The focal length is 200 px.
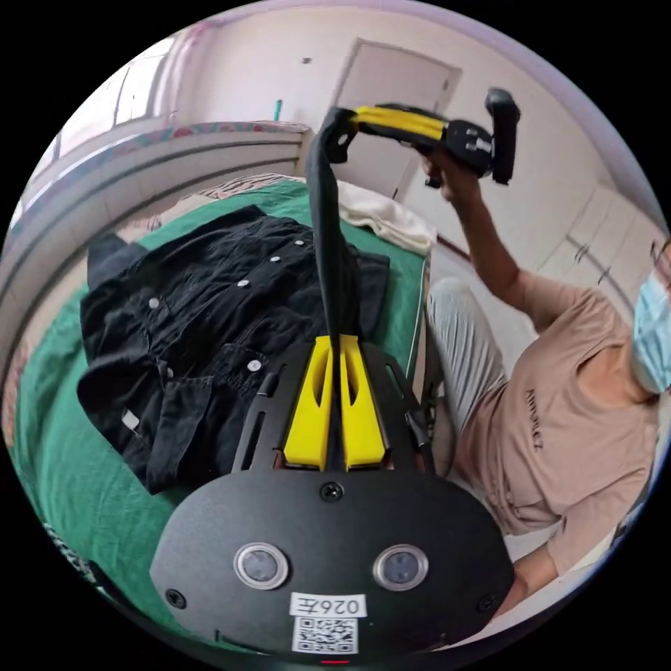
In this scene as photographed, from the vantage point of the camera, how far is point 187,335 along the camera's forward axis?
25.1 cm

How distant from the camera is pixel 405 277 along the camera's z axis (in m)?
0.55

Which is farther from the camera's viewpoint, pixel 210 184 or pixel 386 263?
pixel 210 184

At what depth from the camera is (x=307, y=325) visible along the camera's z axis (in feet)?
1.17

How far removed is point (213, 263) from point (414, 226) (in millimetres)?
763

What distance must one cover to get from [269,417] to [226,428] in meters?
0.20

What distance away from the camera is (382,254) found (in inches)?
21.32

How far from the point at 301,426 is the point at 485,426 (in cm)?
50.8

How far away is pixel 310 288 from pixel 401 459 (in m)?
0.39

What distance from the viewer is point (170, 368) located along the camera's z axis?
0.23 metres

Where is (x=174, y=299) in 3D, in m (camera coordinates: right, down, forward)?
(-0.315, -0.080, 0.295)

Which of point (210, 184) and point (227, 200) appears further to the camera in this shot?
point (210, 184)

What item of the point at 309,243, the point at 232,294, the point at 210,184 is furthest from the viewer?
the point at 210,184

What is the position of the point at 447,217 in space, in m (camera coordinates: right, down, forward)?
(1.337, -1.511, 1.893)

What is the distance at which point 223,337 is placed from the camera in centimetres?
28.7

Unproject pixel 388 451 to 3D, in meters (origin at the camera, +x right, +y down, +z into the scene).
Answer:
(0.019, 0.040, 0.064)

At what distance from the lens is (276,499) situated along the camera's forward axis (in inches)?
1.69

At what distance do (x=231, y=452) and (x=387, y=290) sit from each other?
46.6 cm

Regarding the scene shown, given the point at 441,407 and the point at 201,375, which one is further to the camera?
the point at 441,407

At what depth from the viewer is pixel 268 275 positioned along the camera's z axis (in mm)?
380

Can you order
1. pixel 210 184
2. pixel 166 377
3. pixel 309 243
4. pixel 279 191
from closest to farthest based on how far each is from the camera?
1. pixel 166 377
2. pixel 309 243
3. pixel 279 191
4. pixel 210 184

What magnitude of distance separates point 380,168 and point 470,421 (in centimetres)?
257.8

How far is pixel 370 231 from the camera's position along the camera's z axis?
0.68 meters
